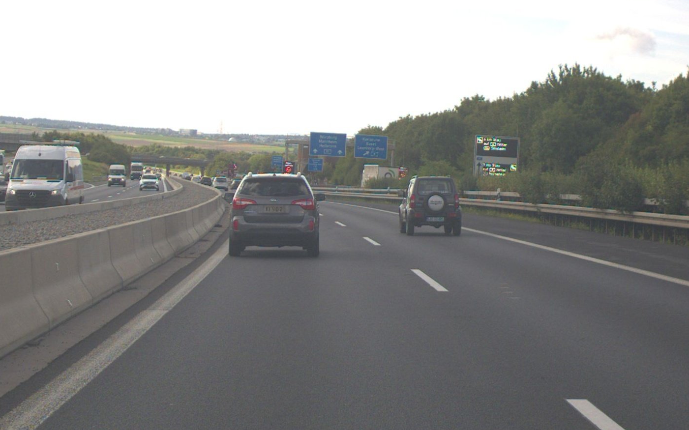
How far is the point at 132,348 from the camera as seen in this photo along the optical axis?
15.3 m

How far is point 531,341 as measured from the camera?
16349mm

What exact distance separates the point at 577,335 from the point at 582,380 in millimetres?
3846

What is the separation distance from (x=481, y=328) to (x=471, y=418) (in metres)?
6.71

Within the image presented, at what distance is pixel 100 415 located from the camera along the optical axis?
10809 millimetres

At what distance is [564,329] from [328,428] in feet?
25.2

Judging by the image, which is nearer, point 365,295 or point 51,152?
point 365,295

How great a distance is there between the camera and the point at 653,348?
49.9 ft

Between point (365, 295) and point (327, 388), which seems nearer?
point (327, 388)

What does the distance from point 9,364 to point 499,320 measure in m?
6.29

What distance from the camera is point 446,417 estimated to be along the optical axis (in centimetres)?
1108

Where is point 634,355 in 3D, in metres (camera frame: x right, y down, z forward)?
(2.58, 1.24, 15.03)

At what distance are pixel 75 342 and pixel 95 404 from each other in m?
4.88

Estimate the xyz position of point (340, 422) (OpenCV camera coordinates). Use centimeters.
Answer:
(-3, 131, 1069)

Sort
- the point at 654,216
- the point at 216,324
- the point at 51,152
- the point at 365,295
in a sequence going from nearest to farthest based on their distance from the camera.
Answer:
the point at 216,324 → the point at 365,295 → the point at 654,216 → the point at 51,152

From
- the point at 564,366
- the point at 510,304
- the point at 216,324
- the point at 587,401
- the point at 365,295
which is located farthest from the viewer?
the point at 365,295

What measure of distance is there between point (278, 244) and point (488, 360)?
60.9 feet

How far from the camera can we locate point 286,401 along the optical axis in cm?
1178

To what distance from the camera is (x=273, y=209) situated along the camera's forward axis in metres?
32.1

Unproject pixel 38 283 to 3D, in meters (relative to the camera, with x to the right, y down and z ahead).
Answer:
(-3.02, 0.67, 16.62)

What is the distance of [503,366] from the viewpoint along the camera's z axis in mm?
14128

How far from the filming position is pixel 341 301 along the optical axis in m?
21.2

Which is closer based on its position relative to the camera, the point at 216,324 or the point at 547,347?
the point at 547,347
